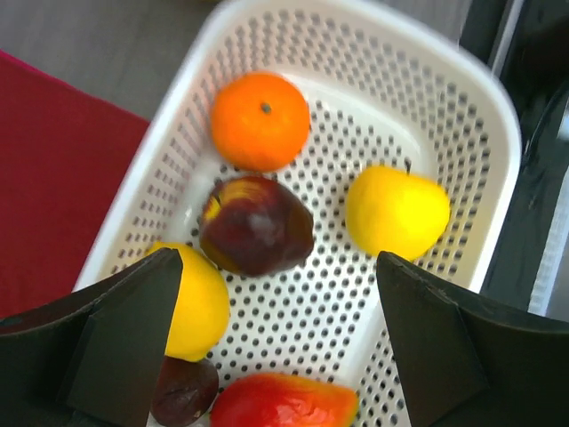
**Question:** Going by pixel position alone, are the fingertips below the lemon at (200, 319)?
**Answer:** No.

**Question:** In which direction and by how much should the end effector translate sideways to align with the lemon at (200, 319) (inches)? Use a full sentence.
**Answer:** Measured sideways from the fingers, the position of the lemon at (200, 319) is 2.1 inches left.

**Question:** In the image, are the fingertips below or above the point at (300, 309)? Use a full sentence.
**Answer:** In the image, the fingertips are above the point at (300, 309).

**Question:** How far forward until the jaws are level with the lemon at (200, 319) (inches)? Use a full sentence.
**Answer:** Counting only the direction the gripper points, the lemon at (200, 319) is ahead of the jaw tips by 0.6 inches.

